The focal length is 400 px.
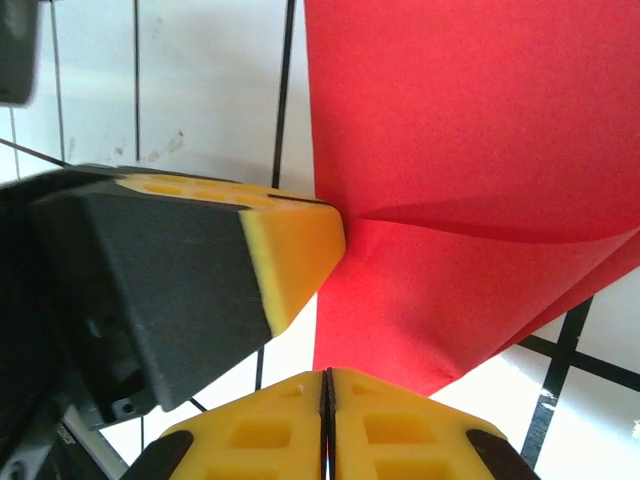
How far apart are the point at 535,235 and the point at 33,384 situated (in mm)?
118

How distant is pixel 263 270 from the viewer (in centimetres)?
9.7

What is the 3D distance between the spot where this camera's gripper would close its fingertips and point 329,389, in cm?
1.4

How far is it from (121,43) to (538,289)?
0.214 m

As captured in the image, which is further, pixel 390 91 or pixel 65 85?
pixel 65 85

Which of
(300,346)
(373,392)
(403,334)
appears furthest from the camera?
(300,346)

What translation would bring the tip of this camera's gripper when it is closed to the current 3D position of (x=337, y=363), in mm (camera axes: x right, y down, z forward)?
(4, 8, 46)

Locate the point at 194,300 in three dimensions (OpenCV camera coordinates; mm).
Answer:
(-29, 13, 92)

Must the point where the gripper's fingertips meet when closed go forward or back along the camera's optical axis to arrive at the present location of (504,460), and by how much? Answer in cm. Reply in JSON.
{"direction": "back", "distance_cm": 3.8}

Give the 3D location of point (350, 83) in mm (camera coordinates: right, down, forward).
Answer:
(9, -48, 119)

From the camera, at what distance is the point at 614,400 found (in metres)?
0.089

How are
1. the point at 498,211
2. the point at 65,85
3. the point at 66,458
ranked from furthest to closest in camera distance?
the point at 66,458 > the point at 65,85 > the point at 498,211

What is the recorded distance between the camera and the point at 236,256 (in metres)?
0.093

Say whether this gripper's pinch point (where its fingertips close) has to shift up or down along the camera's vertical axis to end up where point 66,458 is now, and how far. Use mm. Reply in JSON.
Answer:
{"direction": "down", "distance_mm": 145}

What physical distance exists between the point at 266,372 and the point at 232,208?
3.76 inches

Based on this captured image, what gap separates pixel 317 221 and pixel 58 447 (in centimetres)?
36.2

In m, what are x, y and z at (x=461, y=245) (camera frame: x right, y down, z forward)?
(0.038, 0.000, 0.105)

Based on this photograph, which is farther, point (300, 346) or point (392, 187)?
point (300, 346)

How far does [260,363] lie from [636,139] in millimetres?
143

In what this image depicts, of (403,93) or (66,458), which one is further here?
(66,458)

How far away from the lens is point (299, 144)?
5.31 inches

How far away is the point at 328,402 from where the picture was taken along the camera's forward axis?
0.076 meters

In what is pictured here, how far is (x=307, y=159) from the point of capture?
0.439ft

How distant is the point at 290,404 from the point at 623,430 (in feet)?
0.253

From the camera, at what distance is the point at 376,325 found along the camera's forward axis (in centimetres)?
12.6

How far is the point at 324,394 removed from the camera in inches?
3.11

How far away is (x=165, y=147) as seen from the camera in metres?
0.186
